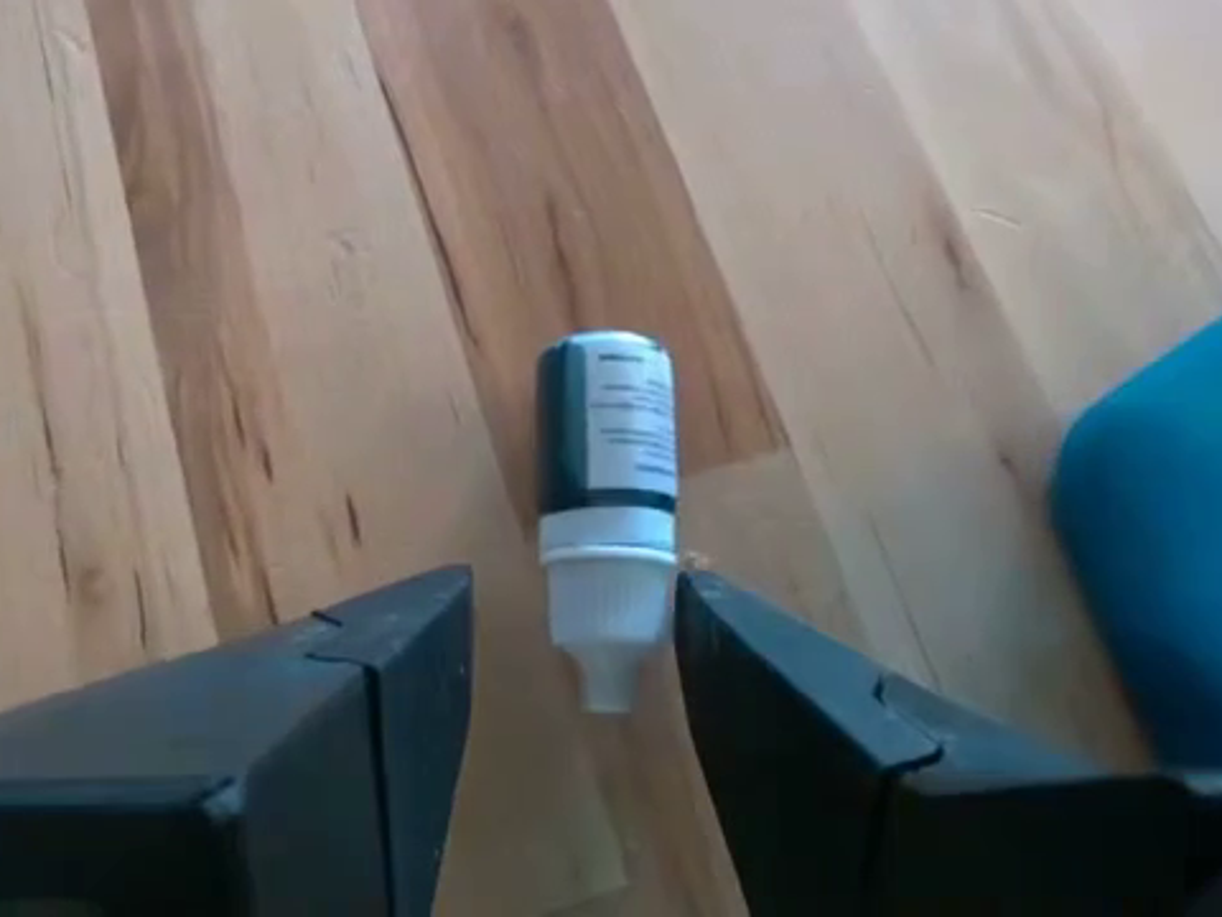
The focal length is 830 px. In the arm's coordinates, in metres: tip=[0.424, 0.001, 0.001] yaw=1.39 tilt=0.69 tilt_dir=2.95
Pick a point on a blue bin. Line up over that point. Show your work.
Blue bin: at (1205, 533)
Going straight down, the gripper lands at: (587, 598)
Error right in the image ≈ 0.074 m
Error up in the image ≈ 0.006 m
Image right, in the arm's axes = (cos(yaw), sin(yaw)) = (cos(1.39), sin(1.39)) = (0.180, 0.984)
Image up, in the arm's axes = (-sin(yaw), cos(yaw)) = (-0.984, 0.180)
Move = error right * image right + error up * image up = 0.074 * (0.180, 0.984) + 0.006 * (-0.984, 0.180) = (0.007, 0.074) m
Goal = tip + move = (0.424, 0.001) + (0.007, 0.074) = (0.431, 0.075) m
Distance to move = sqrt(0.007^2 + 0.074^2) = 0.074 m
Already lined up (within 0.02 m)? 0.074 >= 0.02, so no
